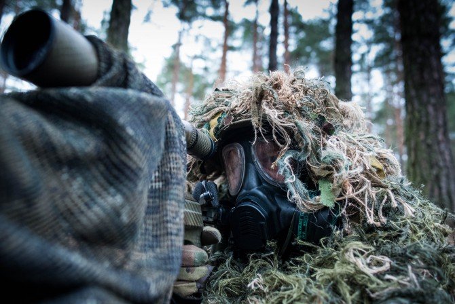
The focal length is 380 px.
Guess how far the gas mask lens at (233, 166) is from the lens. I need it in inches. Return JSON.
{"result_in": 25.8}
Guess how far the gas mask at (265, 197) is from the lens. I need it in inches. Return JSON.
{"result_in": 23.2}
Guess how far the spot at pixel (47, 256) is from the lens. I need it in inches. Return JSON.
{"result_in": 12.7}
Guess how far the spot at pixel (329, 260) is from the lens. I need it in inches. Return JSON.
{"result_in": 20.3}
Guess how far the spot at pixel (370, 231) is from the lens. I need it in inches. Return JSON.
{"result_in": 21.9}
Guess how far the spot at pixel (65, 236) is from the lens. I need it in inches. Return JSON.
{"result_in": 13.4}
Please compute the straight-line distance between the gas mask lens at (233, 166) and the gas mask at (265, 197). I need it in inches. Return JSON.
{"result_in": 3.7}
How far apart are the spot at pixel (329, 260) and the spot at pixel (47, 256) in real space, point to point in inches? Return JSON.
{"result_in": 14.0}
